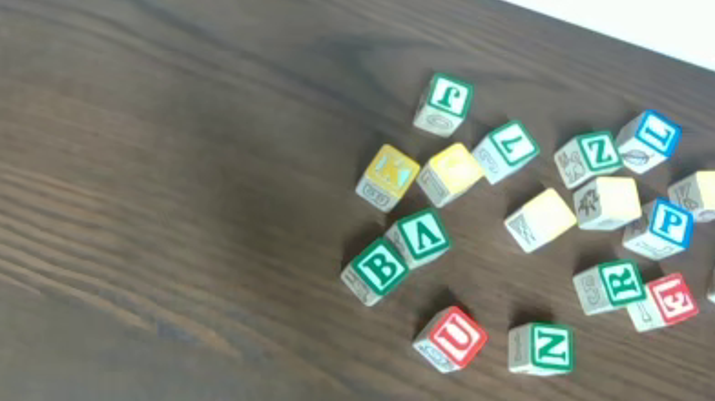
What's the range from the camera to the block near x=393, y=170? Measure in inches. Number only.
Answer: 16.0
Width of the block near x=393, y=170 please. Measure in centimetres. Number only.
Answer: 3.1
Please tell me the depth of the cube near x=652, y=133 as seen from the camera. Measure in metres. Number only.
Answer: 0.440
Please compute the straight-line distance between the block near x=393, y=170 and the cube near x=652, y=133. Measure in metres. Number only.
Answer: 0.207
